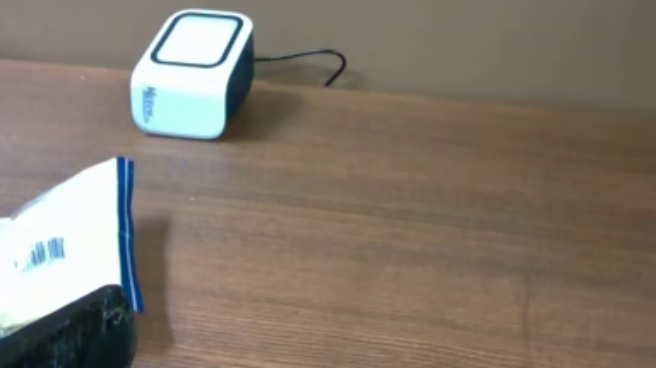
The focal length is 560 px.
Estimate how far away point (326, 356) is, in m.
0.305
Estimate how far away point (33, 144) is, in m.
0.485
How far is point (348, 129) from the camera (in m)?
0.546
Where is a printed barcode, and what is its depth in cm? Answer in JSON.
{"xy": [48, 250], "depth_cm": 30.2}
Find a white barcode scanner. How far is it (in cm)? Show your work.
Pixel: (192, 76)
Edge pixels: (135, 67), (253, 79)
Apparent span = √((253 - 135)² + (79 - 67)²) = 119 px
Real span ≈ 10.7 cm
Distance = focal length · real span / apparent span = 560 · 10.7 / 119 = 50.4 cm
